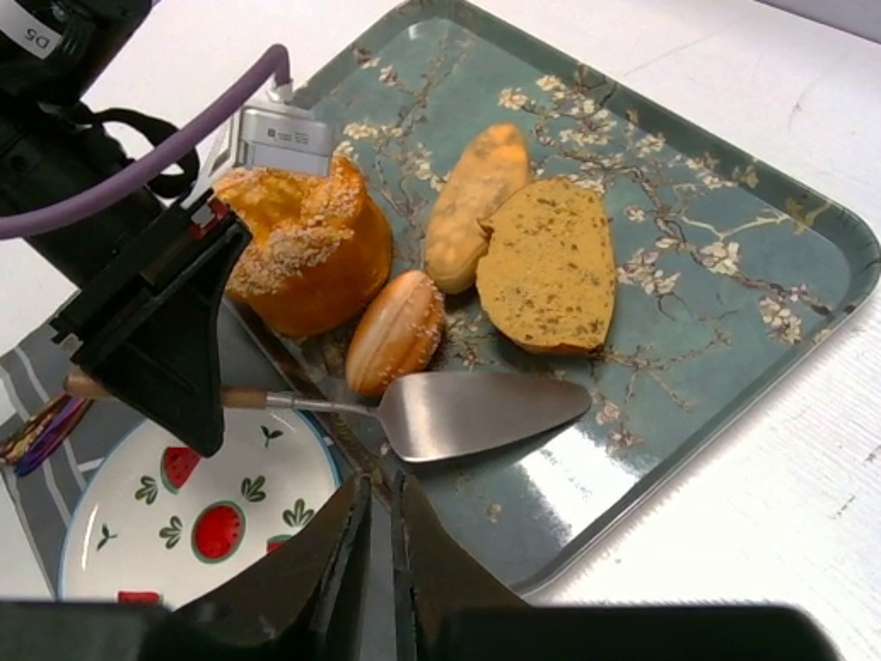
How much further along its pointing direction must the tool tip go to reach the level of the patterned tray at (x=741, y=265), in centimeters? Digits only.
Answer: 23.5
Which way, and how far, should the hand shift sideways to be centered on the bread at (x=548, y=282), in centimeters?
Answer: 8.5 to the right
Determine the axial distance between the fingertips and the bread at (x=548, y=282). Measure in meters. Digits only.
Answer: 0.223
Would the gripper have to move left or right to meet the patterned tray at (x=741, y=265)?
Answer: right
